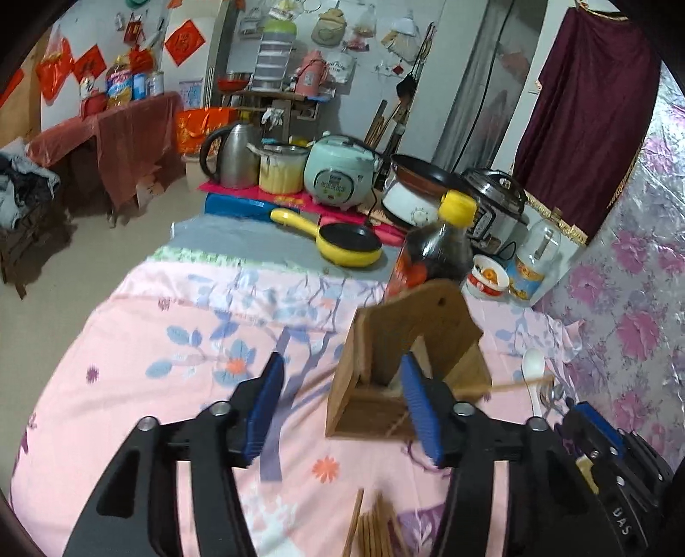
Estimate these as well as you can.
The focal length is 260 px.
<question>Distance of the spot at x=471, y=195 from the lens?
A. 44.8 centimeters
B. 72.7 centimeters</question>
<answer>B</answer>
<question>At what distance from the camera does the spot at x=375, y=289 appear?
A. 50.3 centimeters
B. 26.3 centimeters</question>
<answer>A</answer>
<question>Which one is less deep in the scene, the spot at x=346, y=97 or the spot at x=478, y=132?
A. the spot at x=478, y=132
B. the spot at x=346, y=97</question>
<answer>A</answer>
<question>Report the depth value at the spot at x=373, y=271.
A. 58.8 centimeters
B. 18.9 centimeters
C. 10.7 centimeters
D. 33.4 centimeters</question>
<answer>A</answer>
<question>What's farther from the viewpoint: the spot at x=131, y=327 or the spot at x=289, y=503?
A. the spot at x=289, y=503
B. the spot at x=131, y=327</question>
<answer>B</answer>
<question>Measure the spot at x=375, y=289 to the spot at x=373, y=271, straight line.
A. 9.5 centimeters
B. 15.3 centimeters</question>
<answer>A</answer>
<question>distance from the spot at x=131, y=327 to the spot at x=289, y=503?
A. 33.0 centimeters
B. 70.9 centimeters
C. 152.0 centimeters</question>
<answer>A</answer>
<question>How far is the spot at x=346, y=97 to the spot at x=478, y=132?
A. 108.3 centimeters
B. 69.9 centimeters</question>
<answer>A</answer>
